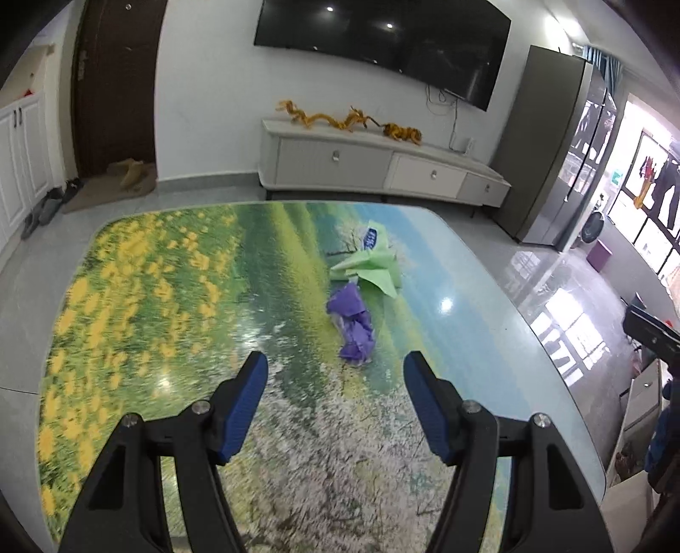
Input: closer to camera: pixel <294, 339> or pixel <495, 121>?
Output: pixel <294, 339>
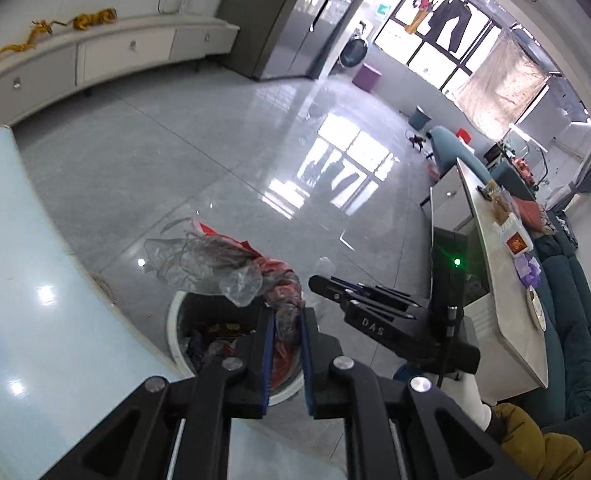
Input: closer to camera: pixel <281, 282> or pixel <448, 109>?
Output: pixel <281, 282>
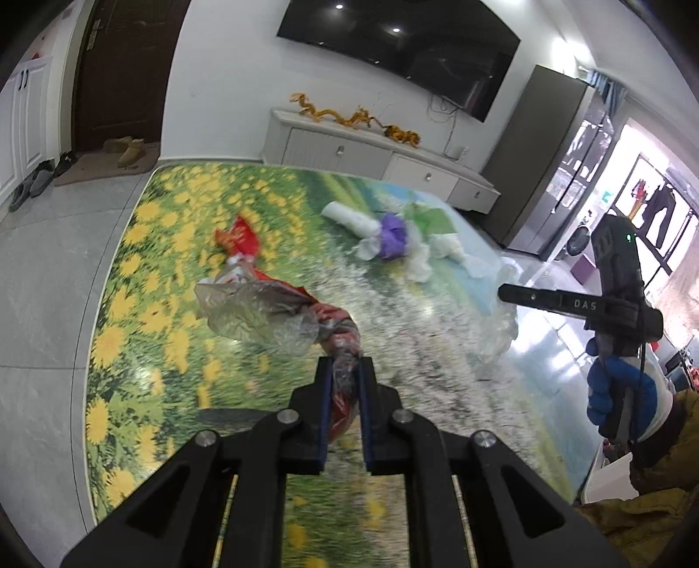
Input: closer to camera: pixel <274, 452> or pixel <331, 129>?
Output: pixel <274, 452>
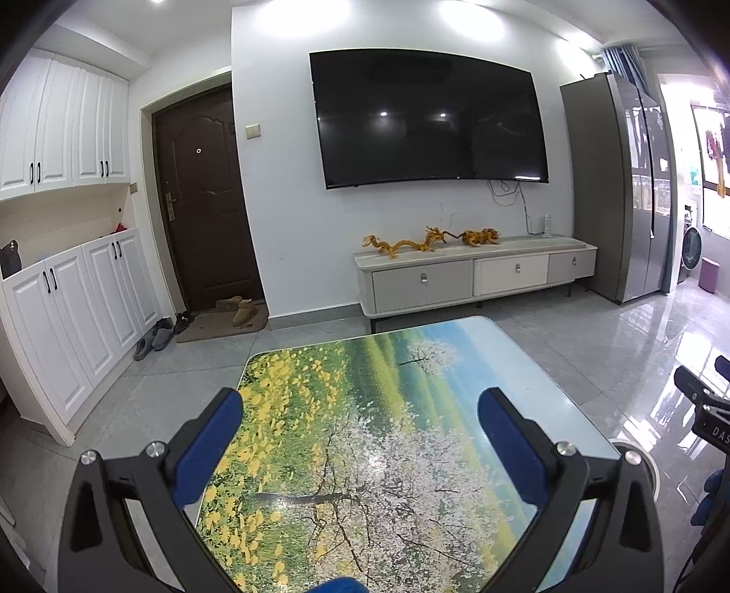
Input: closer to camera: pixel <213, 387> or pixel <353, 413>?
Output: pixel <353, 413>
